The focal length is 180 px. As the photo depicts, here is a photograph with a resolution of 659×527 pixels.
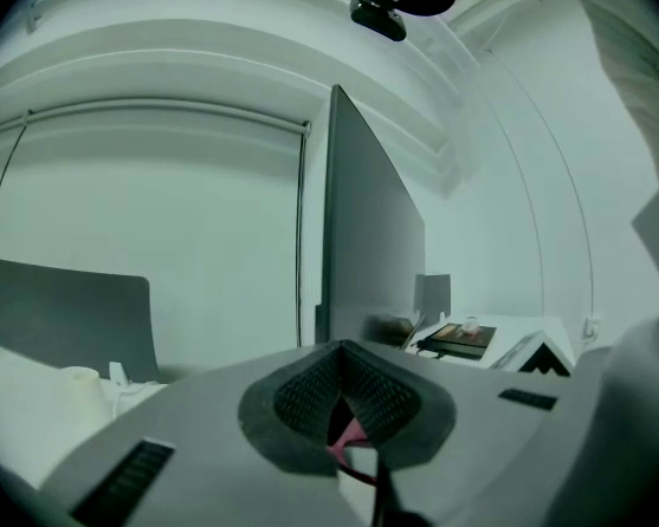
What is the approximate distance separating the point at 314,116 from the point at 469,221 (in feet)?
3.662

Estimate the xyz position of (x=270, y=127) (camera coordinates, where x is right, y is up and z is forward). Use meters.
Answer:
(-0.285, 0.639, 0.689)

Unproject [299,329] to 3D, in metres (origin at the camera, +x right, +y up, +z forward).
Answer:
(-0.125, -0.278, 0.733)

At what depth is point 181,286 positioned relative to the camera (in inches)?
21.33

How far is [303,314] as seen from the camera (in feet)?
2.334

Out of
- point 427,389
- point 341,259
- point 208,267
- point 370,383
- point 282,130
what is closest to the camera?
point 427,389

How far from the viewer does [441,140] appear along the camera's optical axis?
36.46 inches

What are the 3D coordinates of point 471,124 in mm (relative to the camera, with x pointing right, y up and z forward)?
(1004, 978, 839)

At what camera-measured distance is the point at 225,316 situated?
608 millimetres

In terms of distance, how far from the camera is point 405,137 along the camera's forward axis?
86.9 centimetres

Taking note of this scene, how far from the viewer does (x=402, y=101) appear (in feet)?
2.306

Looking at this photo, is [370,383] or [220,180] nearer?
[370,383]

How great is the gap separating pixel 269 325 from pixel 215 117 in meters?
0.936

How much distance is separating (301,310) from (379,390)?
0.682 meters

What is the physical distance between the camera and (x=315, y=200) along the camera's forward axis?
689 mm

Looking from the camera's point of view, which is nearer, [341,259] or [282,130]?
[341,259]

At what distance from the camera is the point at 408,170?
2.810 feet

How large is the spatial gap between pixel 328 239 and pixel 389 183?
179mm

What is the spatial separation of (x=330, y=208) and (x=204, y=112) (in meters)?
0.933

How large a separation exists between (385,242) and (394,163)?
79.0 cm

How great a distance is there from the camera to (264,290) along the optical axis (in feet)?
2.228

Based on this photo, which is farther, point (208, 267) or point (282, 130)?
point (282, 130)

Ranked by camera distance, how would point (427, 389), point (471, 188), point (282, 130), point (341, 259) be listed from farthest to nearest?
point (471, 188), point (282, 130), point (341, 259), point (427, 389)
